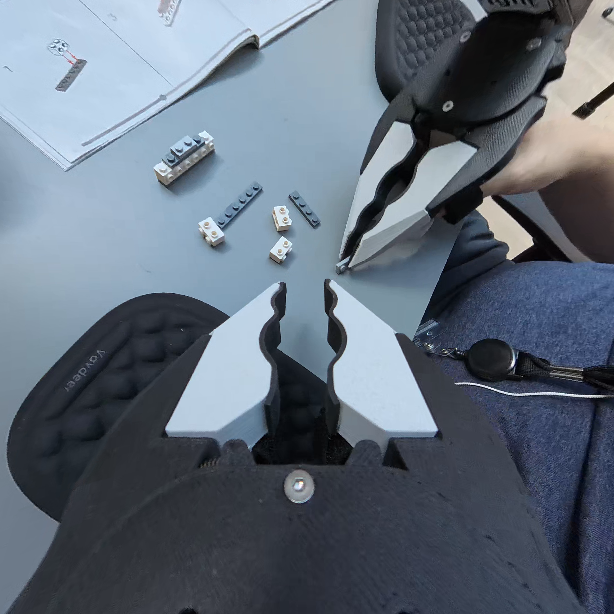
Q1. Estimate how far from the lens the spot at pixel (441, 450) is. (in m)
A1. It's about 0.06 m away.

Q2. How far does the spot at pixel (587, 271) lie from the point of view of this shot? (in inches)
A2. The depth is 9 in.

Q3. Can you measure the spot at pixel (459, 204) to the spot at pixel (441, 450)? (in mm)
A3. About 184 mm apart.

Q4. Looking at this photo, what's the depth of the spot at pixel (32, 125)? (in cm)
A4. Approximately 17 cm.

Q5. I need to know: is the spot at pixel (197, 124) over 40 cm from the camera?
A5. nope

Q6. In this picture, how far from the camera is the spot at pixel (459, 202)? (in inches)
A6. Close to 7 in.

